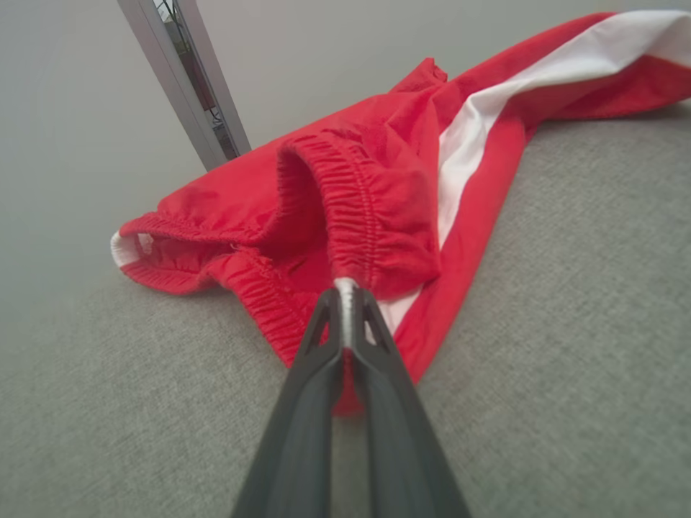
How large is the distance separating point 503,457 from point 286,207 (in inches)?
4.23

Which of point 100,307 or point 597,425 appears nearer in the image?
point 597,425

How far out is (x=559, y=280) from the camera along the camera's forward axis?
0.432 ft

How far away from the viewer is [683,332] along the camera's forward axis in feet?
0.359

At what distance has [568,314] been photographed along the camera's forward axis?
0.122m

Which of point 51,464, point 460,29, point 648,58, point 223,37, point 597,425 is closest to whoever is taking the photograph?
point 597,425

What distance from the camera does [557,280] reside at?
132 mm

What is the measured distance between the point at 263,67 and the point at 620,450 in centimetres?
49.8

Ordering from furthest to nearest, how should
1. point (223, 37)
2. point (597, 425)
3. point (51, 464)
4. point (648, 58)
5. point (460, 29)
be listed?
point (460, 29) → point (223, 37) → point (648, 58) → point (51, 464) → point (597, 425)

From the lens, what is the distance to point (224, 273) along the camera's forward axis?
13.6 cm

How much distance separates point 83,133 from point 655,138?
1.601 feet

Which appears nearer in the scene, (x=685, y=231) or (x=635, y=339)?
(x=635, y=339)

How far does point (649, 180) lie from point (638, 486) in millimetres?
141

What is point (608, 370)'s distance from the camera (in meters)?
0.106

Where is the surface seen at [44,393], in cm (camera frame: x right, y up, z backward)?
(-12.8, -5.7, -14.5)

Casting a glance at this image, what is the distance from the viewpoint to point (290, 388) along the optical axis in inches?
2.82

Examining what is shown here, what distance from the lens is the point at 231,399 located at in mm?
124

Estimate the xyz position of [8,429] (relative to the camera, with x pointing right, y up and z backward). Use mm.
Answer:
(-136, -69, -135)

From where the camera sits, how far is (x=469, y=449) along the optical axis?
98mm

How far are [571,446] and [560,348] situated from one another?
0.031 meters

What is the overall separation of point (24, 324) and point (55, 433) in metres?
0.085

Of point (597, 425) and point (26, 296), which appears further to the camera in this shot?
point (26, 296)

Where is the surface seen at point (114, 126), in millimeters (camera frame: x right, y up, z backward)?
(-251, 145, -389)
